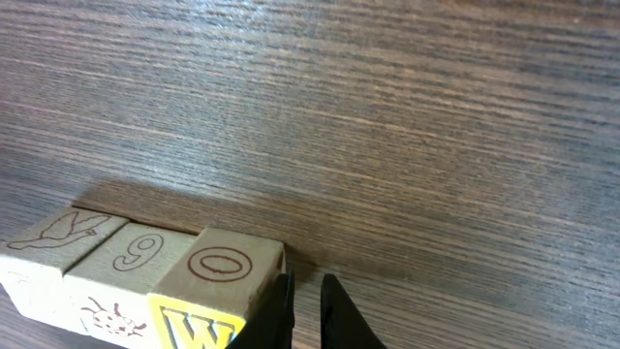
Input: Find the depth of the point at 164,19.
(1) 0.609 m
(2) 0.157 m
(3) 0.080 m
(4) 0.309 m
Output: (3)
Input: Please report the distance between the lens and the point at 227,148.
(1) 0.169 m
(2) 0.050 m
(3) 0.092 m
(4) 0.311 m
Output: (3)
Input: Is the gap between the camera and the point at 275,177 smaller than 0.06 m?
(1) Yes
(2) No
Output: (2)
